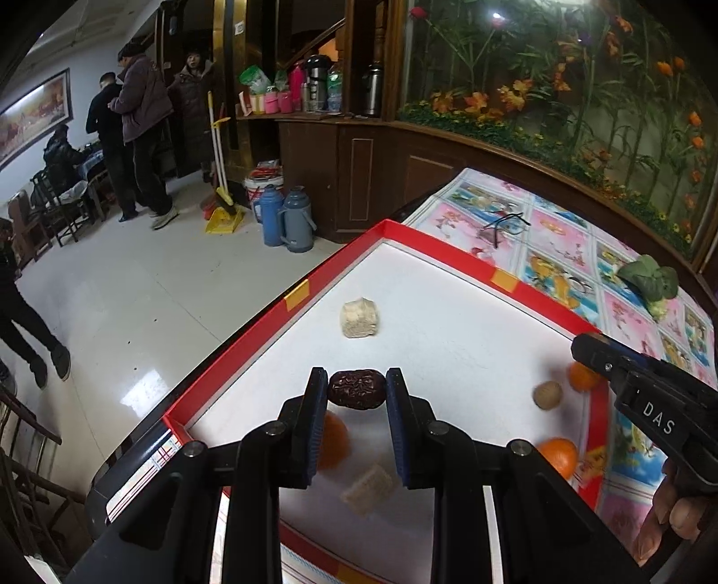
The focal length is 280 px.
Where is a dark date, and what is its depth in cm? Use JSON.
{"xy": [362, 388], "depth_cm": 11.2}
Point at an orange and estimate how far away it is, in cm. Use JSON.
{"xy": [335, 449], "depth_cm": 12.5}
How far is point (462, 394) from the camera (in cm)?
17.2
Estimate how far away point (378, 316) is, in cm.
21.5
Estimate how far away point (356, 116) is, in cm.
119.7
